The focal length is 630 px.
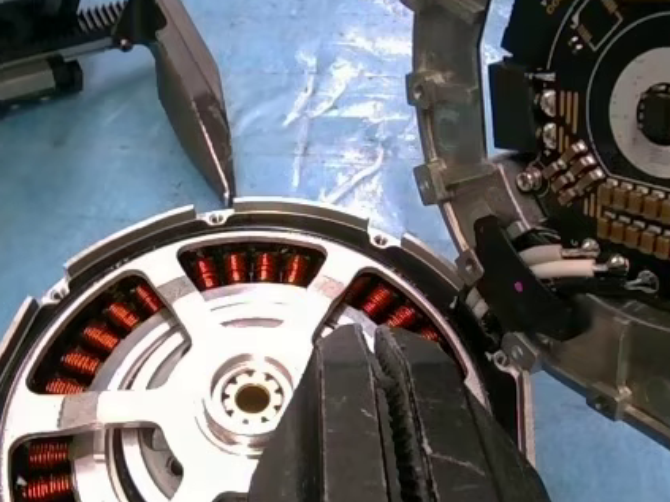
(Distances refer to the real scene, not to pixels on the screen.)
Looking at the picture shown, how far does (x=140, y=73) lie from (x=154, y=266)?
12.9cm

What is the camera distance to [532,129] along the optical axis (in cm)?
10.9

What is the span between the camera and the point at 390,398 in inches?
3.04

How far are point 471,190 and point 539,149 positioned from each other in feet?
0.05

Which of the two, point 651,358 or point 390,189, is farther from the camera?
point 390,189

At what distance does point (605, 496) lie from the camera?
0.13 metres

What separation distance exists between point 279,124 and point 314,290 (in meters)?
0.10

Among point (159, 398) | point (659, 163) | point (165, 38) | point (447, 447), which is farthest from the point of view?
point (165, 38)

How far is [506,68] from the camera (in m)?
0.11

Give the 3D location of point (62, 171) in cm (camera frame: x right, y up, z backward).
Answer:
(-8.4, 2.4, -19.0)

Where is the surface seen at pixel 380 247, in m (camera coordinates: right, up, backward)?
(0.009, 0.000, -0.132)

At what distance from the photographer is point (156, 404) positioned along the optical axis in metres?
0.11

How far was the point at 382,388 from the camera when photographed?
0.264 feet

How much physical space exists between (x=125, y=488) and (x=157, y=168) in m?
0.12

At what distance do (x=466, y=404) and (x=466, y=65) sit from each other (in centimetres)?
6.4

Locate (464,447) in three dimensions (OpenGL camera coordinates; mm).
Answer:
(14, -21, -67)

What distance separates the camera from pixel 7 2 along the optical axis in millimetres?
168

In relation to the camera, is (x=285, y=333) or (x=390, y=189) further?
(x=390, y=189)

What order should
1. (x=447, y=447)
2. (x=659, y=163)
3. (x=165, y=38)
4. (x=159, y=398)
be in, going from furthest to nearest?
(x=165, y=38) → (x=159, y=398) → (x=659, y=163) → (x=447, y=447)

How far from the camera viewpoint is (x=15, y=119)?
203 mm

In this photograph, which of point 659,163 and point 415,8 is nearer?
point 659,163

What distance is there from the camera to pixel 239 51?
24.6 centimetres
